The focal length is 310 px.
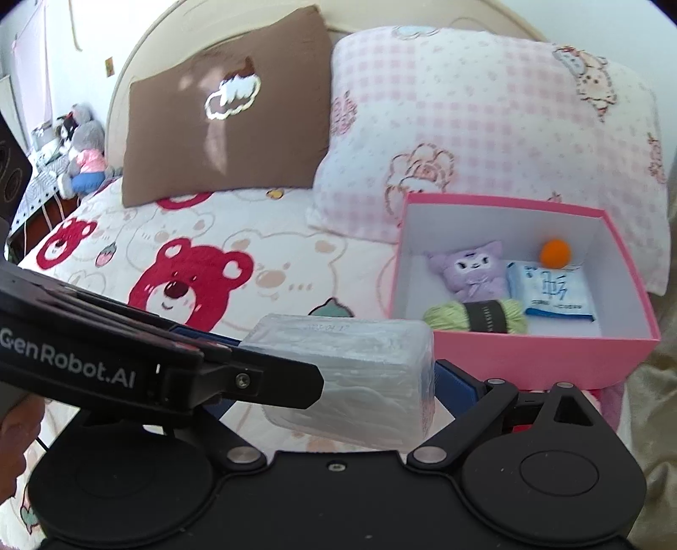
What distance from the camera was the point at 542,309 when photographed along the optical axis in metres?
0.331

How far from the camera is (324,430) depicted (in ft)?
0.405

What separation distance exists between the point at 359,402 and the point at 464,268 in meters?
0.308

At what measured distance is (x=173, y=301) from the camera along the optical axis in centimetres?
45.8

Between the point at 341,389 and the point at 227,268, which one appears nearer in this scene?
the point at 341,389

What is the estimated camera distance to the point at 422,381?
4.08 inches

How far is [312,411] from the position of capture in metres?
0.122

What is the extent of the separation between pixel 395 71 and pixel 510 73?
0.593ft

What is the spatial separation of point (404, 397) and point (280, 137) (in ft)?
1.824

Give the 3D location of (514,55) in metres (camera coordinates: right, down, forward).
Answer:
(0.270, -0.357, 0.316)

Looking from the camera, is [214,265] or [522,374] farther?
[214,265]

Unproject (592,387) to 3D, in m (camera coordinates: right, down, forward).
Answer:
(0.294, 0.112, 0.258)

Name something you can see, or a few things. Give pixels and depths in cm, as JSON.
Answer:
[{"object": "pink checked pillow", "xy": [466, 127], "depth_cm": 38.9}, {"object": "brown pillow", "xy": [229, 110], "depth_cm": 52.1}, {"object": "box", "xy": [529, 360], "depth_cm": 24.3}]

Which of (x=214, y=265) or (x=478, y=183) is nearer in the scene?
(x=478, y=183)

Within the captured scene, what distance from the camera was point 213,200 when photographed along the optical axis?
642 millimetres

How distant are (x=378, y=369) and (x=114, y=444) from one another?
8.7cm

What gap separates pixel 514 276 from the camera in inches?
14.28

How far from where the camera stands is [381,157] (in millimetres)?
446
